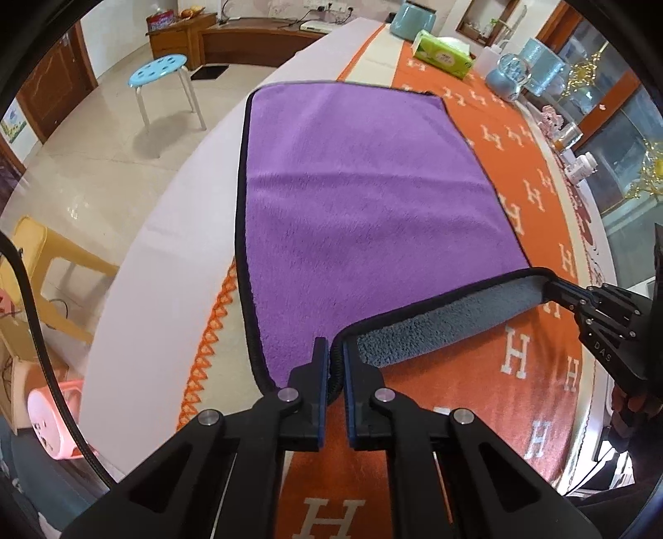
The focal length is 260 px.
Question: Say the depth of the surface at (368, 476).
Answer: 0.143 m.

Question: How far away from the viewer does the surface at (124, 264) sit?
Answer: Depth: 0.158 m.

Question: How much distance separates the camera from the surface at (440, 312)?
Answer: Depth: 0.154 m.

